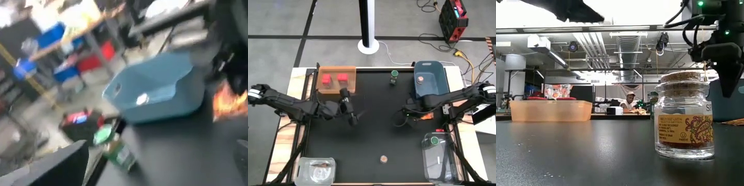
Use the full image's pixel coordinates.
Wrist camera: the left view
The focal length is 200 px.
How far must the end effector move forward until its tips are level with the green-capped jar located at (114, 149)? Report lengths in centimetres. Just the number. 28.4
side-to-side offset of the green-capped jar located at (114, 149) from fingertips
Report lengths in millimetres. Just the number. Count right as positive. -75
